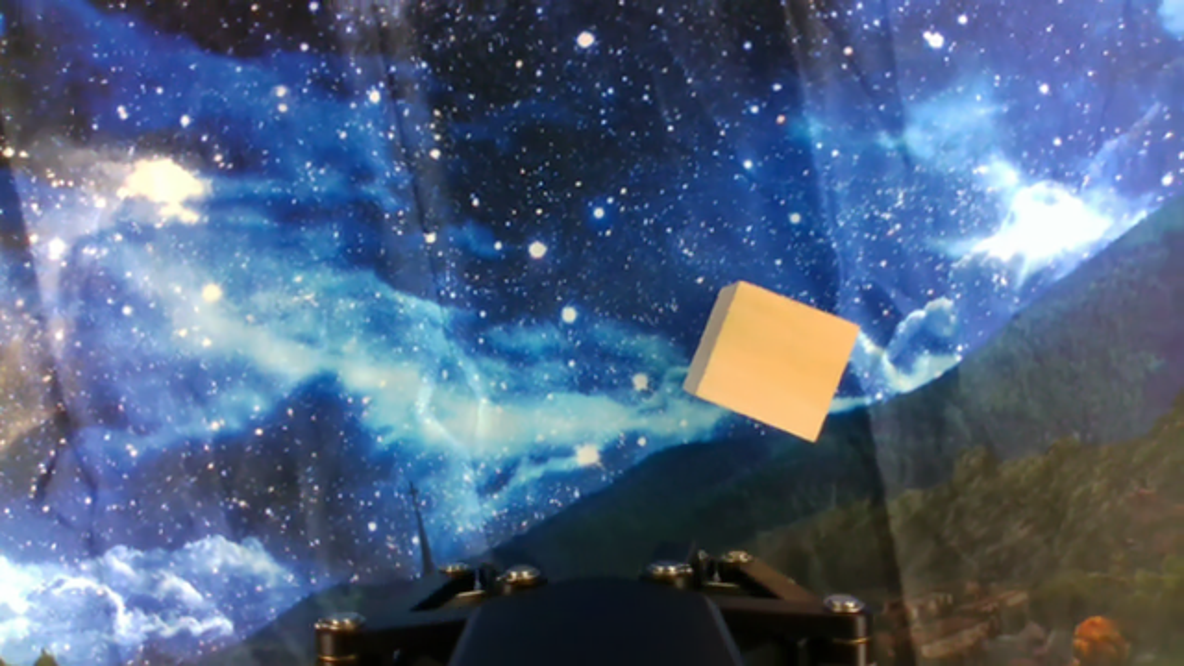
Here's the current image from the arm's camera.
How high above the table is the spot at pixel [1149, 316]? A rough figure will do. Its height is 0 cm.
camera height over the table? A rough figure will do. It's 44 cm up.
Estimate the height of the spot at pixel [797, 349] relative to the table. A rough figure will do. It's 6 cm up.
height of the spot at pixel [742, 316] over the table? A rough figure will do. It's 6 cm up.
